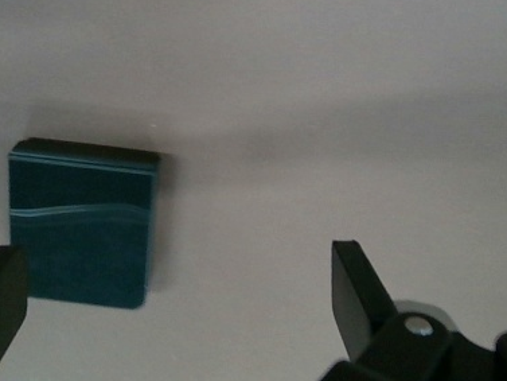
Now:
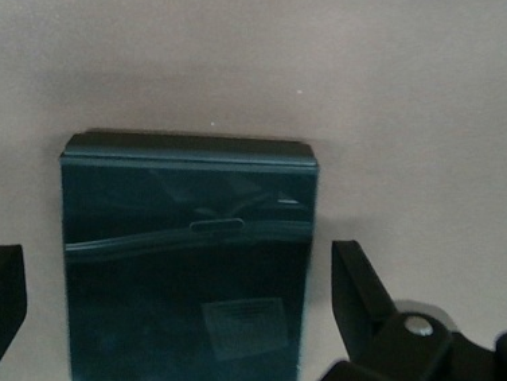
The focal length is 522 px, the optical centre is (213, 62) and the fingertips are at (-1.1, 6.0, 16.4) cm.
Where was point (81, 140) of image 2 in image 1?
[22, 146]
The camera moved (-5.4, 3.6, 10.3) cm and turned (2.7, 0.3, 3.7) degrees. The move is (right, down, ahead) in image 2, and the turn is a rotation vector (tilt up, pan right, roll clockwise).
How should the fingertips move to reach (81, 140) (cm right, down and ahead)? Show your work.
In image 1: (22, 146)
Lens distortion: small
With the camera's turn undone = (22, 146) rotated by (-2.7, -0.3, -3.7) degrees = (24, 184)
Shift in x = 24 − 81 = -57 px
Pixels from centre = 24 − 213 = -189 px
Depth = (focal length × move right − pixels from centre × move ahead) / shift = (522 × (-5.4) − (-189) × 10.3) / (-57) = (-2818.8 − (-1946.7)) / (-57) = -872.1 / (-57) = 15.3 cm
Right of the camera = (x − centre x) × depth / focal length = (81 − 213) × 15.3 / 522 = -3.9 cm
Down from the camera = (y − centre y) × depth / focal length = (140 − 62) × 15.3 / 522 = 2.3 cm
Offset = (right, down, depth) − fingertips = (-3.9, 2.3, 15.3) − (-1.1, 6.0, 16.4) = (-2.8, -3.7, -1.1) cm
Would the fingertips close on that exact spot? no
